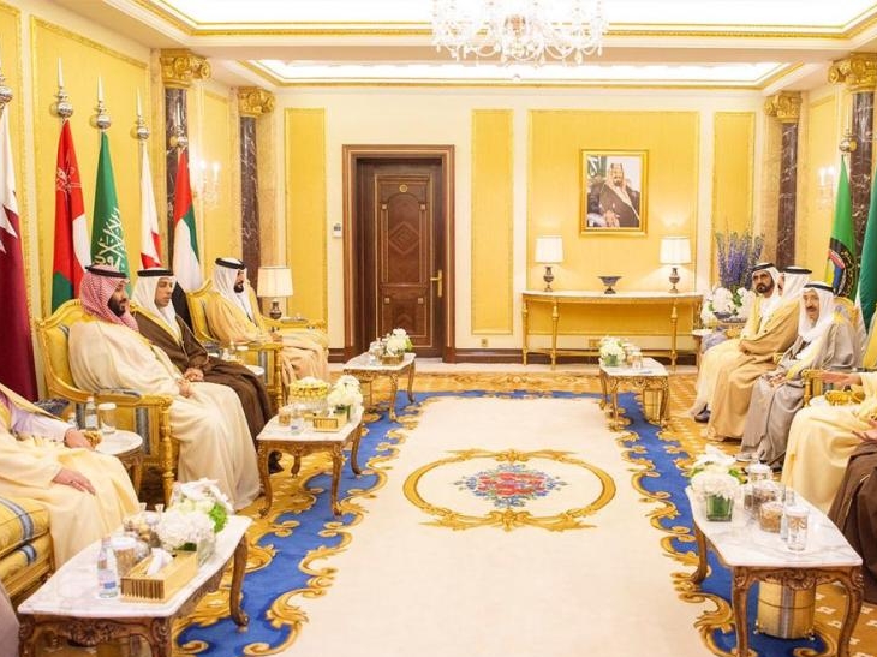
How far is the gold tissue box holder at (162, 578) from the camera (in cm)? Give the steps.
Edges: (131, 600), (189, 551)
True size ≈ 26.4 cm
Size in the image = sqrt((189 - 131)^2 + (600 - 551)^2) = 76 px
Focal length ≈ 950 px
Distance = focal length * true size / size in the image = 950 * 26.4 / 76 = 330.0 cm
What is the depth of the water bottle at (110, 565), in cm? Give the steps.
Edges: (108, 539), (108, 598)
True size ≈ 21.2 cm
Size in the image = 598 - 539 = 59 px
Distance = focal length * true size / size in the image = 950 * 21.2 / 59 = 341.4 cm
